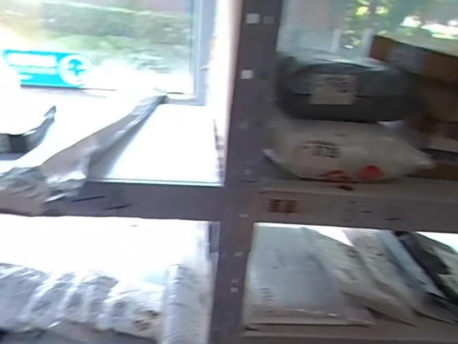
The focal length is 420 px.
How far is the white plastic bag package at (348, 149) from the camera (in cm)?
57.1
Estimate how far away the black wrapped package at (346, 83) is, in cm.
56.9
